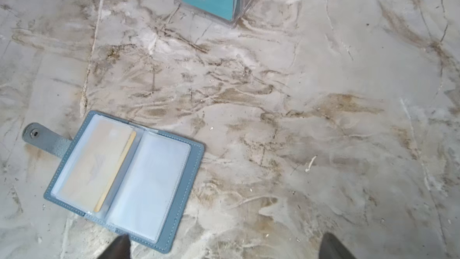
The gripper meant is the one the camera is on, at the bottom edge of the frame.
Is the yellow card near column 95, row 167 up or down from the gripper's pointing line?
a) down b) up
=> a) down
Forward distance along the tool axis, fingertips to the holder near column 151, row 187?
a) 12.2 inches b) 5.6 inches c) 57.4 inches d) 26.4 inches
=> b) 5.6 inches
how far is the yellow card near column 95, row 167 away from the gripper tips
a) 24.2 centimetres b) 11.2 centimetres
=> a) 24.2 centimetres
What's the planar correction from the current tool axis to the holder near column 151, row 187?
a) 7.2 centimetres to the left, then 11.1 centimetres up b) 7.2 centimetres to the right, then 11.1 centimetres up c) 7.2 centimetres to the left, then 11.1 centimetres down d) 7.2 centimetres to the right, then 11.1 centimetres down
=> c) 7.2 centimetres to the left, then 11.1 centimetres down
